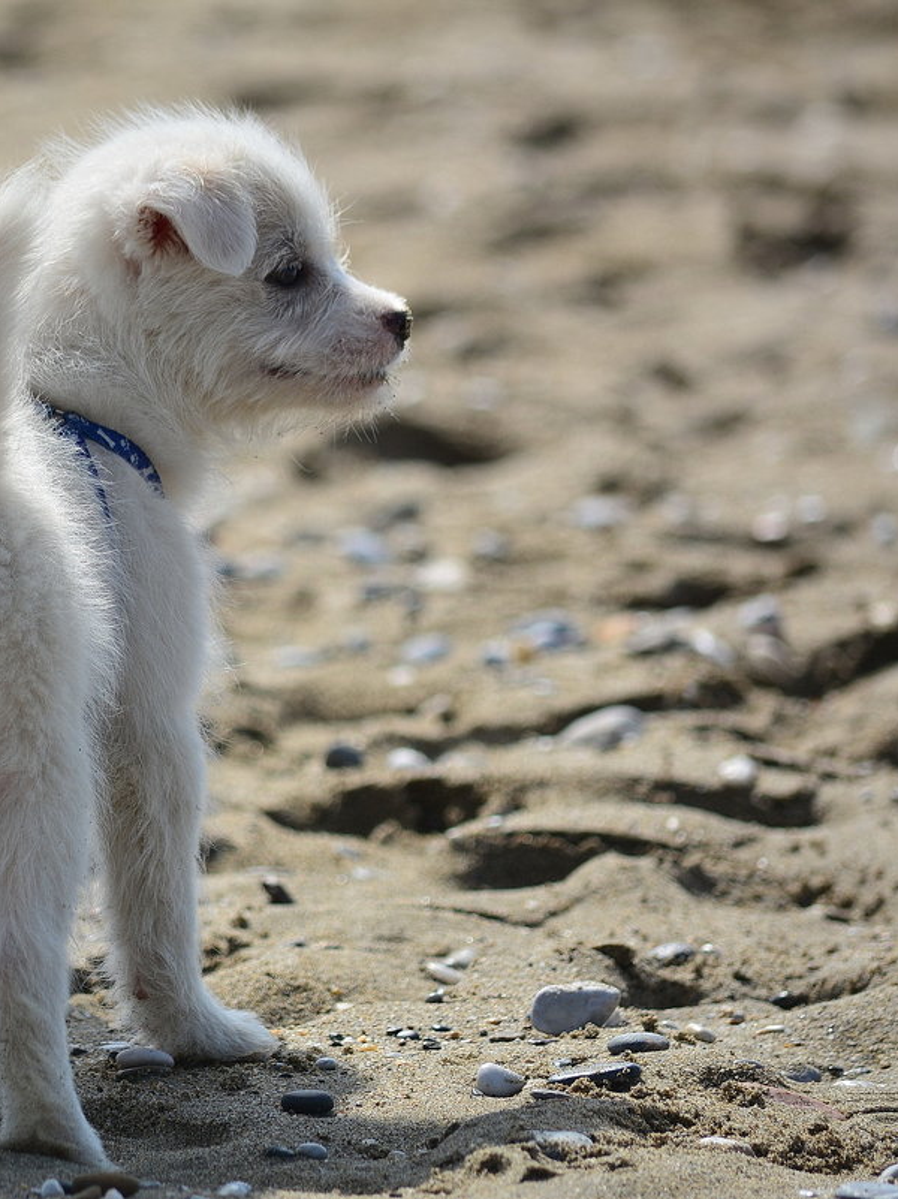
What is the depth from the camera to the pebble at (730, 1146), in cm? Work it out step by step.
Edges: (698, 1140), (754, 1149)
Actual size parallel to the image plane ≈ 11.4 cm
Size in pixels = √((754 − 698)² + (1149 − 1140)²) = 57 px
Focal length ≈ 1770 px
Depth = focal length × actual size / size in pixels = 1770 × 11.4 / 57 = 354.0 cm
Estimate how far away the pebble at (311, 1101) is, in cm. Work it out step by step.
Edges: (280, 1099), (334, 1105)
Actual size parallel to the image plane ≈ 11.8 cm
Size in pixels = √((334 − 280)² + (1105 − 1099)²) = 54 px
Depth = focal length × actual size / size in pixels = 1770 × 11.8 / 54 = 386.8 cm
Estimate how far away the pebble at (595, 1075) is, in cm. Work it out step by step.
Edges: (548, 1078), (641, 1077)
Actual size parallel to the image plane ≈ 20.3 cm
Size in pixels = √((641 − 548)² + (1078 − 1077)²) = 93 px
Depth = focal length × actual size / size in pixels = 1770 × 20.3 / 93 = 386.4 cm
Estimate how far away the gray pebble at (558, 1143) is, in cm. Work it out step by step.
Edges: (531, 1144), (595, 1144)
Actual size parallel to the image plane ≈ 12.6 cm
Size in pixels = 595 − 531 = 64 px
Depth = focal length × actual size / size in pixels = 1770 × 12.6 / 64 = 348.5 cm
